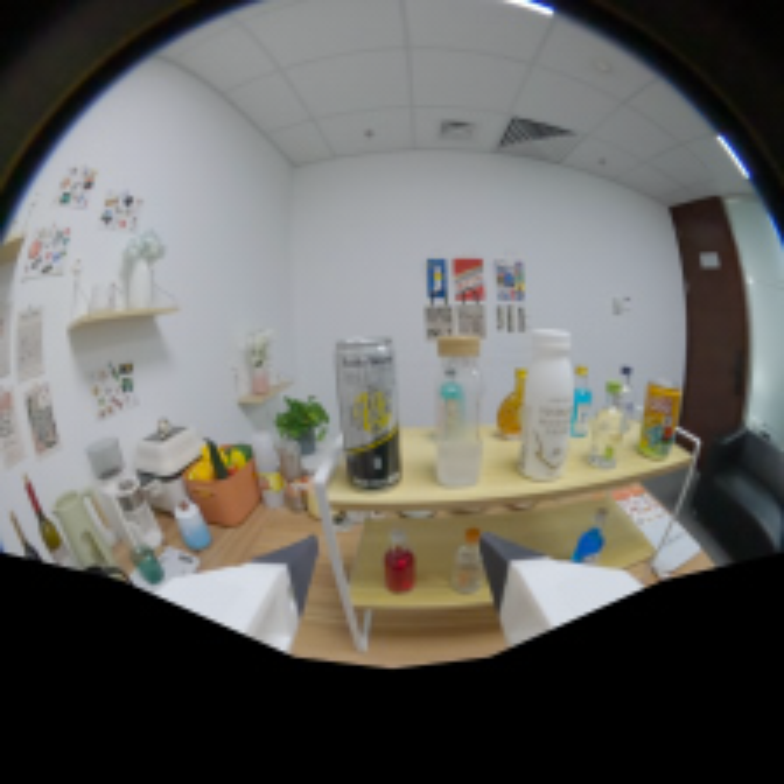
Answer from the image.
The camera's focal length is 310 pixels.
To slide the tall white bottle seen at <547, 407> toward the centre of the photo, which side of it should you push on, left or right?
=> right
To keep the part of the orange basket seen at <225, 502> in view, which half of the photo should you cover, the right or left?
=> right
